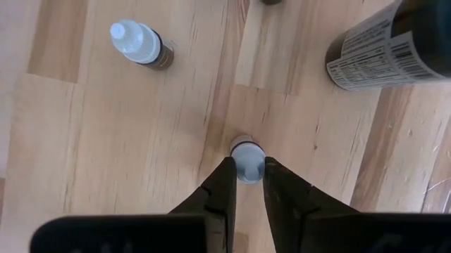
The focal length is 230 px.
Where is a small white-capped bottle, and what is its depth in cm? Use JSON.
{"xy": [138, 42], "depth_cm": 9.9}
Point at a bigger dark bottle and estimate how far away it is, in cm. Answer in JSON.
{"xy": [390, 53], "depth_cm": 8.0}
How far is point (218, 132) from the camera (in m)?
0.14
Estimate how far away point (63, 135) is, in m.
0.14
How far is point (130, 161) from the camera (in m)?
0.14
